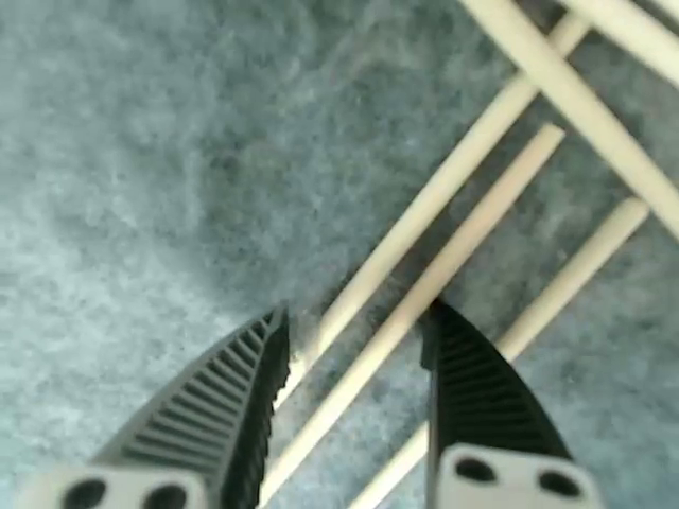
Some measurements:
Q: camera to the spot at [646, 106] distance pls
A: 10.5cm
Q: camera to the spot at [622, 371] distance pls
A: 13.8cm
Q: camera to the spot at [39, 101] distance pls
A: 11.1cm
